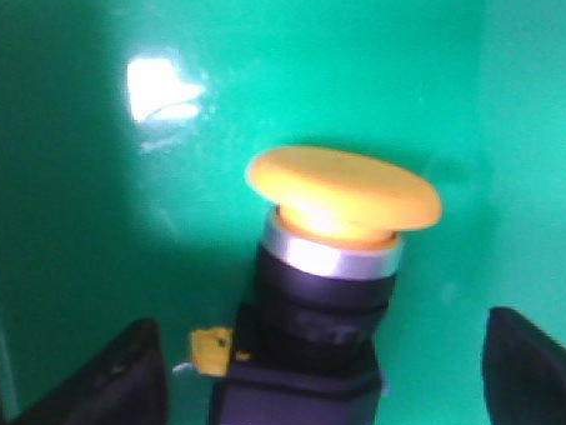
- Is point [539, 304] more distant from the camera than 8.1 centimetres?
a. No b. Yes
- b
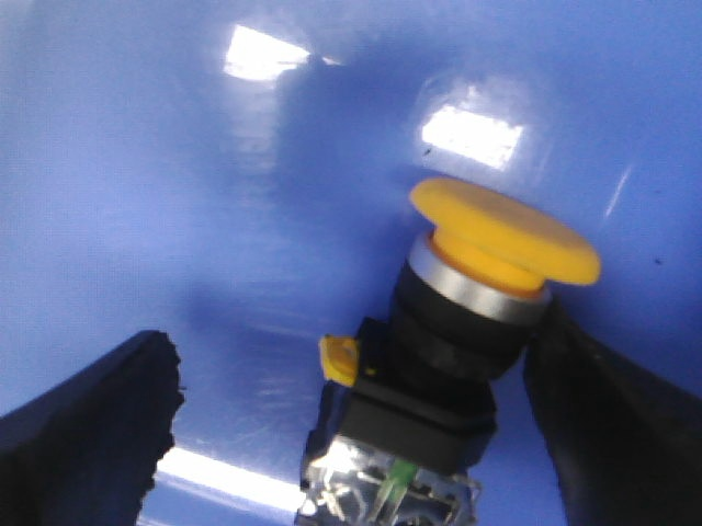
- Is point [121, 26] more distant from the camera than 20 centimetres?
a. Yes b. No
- b
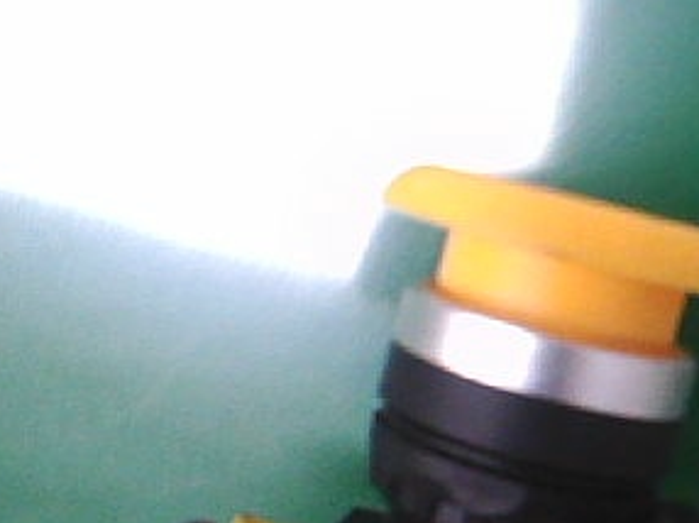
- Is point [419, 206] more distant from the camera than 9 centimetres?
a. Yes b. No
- a
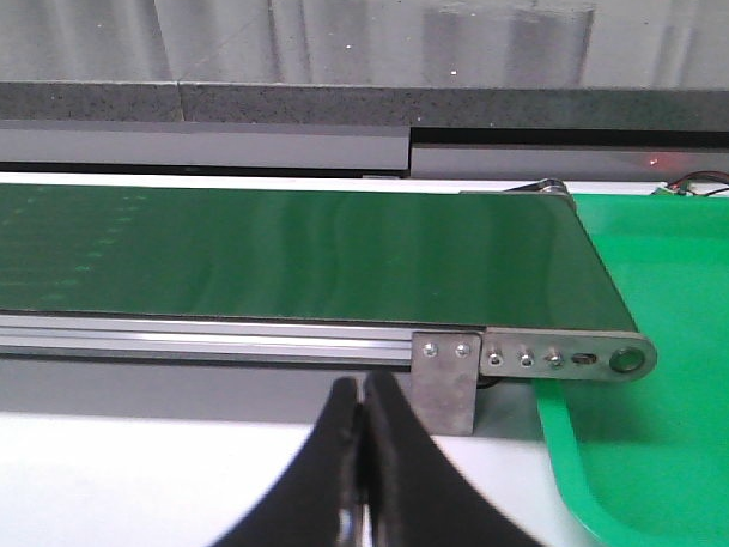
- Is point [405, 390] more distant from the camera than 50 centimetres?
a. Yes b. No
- b
